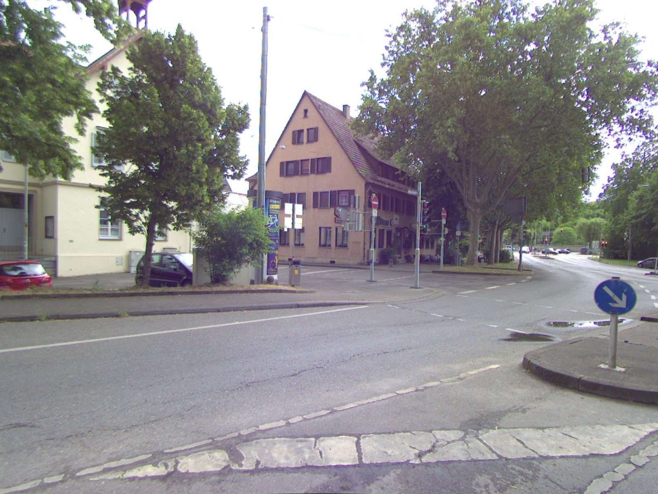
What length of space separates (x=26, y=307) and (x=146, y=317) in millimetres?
2229

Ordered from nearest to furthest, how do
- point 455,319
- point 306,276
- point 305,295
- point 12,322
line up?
point 12,322
point 455,319
point 305,295
point 306,276

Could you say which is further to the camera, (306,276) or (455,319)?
(306,276)

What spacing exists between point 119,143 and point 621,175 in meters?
87.6

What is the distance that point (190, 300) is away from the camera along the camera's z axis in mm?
9085

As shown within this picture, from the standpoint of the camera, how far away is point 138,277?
11550mm

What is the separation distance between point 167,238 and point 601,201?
3120 inches

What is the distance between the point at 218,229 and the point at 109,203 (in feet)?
9.72

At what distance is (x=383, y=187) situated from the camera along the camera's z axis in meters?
35.9

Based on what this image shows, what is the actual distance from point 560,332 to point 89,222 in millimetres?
21921

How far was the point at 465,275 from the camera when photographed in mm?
22943

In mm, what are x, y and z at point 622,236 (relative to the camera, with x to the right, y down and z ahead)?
(57851, -2058, 81084)

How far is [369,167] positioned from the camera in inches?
1390

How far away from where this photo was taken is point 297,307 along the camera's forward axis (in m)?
9.58

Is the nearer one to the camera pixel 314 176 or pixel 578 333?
pixel 578 333

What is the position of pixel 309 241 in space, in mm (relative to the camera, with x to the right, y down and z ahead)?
(-1697, -433, 35146)

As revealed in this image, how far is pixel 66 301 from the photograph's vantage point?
8.39 m

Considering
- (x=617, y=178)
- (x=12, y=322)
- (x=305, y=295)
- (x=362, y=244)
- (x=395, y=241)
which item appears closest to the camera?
(x=12, y=322)

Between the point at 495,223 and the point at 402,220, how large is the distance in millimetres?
12786

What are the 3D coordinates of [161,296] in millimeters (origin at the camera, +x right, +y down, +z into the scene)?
(-4017, 1136, 9600)

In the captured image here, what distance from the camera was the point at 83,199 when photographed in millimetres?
20888

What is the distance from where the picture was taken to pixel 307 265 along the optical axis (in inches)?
1100

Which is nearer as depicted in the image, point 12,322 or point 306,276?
point 12,322
